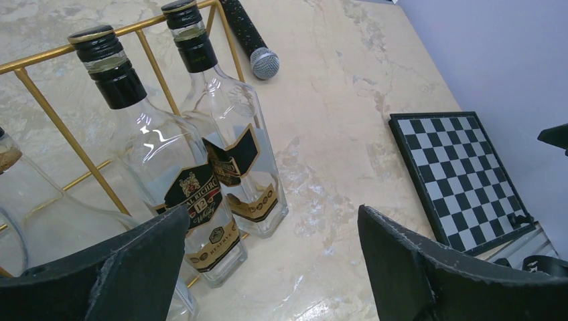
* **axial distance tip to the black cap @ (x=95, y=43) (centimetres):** 11
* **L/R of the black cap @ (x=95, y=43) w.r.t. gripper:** left
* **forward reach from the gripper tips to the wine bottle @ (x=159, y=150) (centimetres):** 8
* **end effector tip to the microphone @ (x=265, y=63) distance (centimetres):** 40
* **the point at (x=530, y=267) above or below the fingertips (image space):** below
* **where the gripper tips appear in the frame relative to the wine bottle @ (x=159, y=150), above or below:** below
